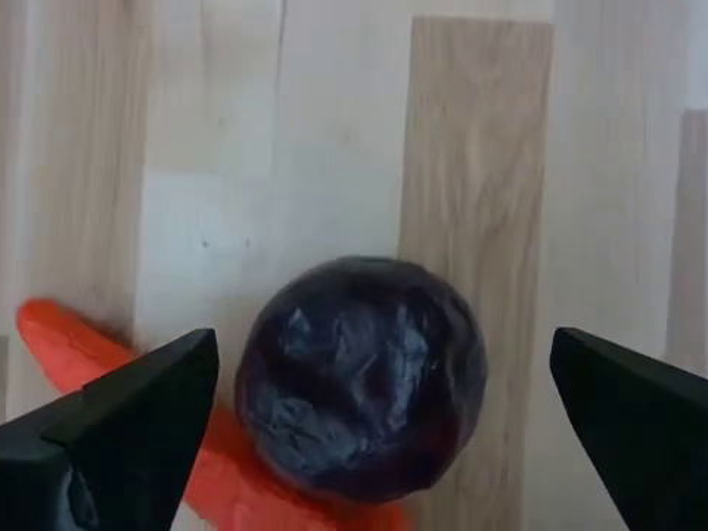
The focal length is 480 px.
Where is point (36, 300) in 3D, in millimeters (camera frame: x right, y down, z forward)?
(-108, 12, 158)

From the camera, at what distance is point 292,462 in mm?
119

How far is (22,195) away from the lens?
160 mm

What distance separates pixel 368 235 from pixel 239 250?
0.043 metres

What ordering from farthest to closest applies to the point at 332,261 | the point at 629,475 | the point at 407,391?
1. the point at 332,261
2. the point at 407,391
3. the point at 629,475

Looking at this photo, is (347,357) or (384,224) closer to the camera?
(347,357)

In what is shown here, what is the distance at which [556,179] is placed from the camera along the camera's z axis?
0.523 feet

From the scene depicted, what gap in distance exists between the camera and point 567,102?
15.9 cm

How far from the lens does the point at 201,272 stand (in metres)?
0.160

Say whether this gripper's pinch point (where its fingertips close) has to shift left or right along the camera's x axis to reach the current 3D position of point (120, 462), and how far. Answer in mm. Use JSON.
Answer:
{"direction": "left", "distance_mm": 41}

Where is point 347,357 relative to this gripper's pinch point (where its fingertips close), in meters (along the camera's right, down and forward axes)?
(-0.009, 0.002, 0.007)

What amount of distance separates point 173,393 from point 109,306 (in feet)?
0.305

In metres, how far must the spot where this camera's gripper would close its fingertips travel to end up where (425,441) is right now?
0.027

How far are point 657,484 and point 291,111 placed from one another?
0.139 metres

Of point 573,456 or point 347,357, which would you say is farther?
point 573,456

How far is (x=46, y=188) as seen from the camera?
160mm

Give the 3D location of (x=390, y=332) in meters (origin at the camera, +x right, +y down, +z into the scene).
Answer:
(0.009, 0.016, 0.117)

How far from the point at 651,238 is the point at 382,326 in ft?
0.339

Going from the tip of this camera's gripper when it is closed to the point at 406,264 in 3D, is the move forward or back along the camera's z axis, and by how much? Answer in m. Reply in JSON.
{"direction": "forward", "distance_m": 0.043}

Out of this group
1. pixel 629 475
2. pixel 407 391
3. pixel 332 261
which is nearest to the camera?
pixel 629 475

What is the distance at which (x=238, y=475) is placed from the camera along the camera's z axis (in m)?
0.132

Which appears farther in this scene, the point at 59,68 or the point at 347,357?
the point at 59,68

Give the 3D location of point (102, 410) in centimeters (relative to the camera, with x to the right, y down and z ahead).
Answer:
(-3.6, 2.1, 6.7)

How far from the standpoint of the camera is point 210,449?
0.135 m

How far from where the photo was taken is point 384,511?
14.4 cm

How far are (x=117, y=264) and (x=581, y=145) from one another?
6.33 inches
